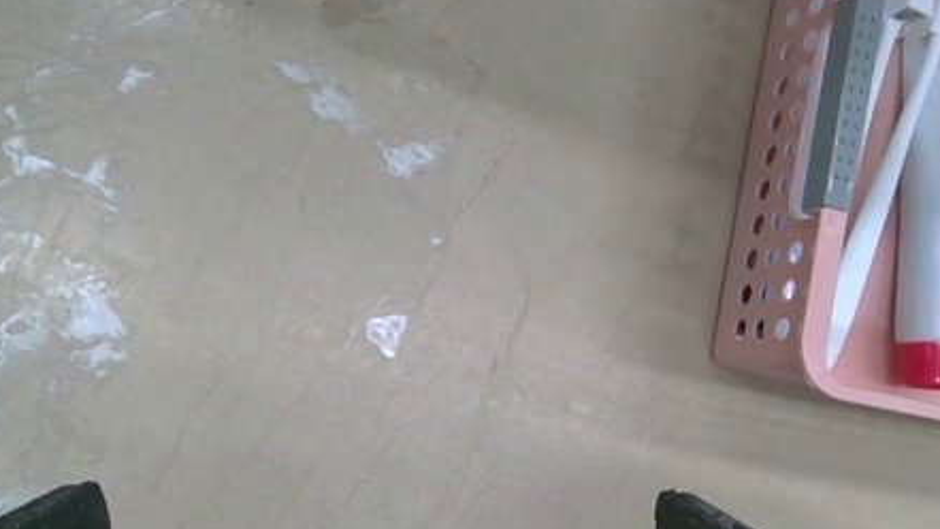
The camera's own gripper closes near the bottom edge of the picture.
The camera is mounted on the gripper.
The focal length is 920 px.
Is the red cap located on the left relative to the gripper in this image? no
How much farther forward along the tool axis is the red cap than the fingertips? 0.183 meters
